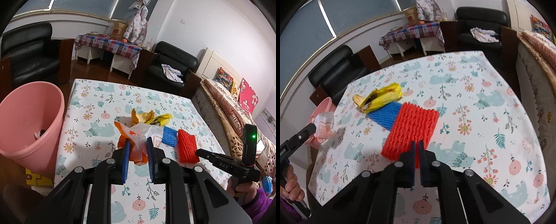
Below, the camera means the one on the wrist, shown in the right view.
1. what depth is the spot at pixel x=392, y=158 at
~131 mm.
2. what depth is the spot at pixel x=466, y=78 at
~206 mm.
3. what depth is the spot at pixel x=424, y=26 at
~1039 mm.
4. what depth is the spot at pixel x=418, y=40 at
~1758 mm.
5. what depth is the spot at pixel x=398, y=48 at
~1682 mm.
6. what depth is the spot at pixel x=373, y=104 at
~191 mm.
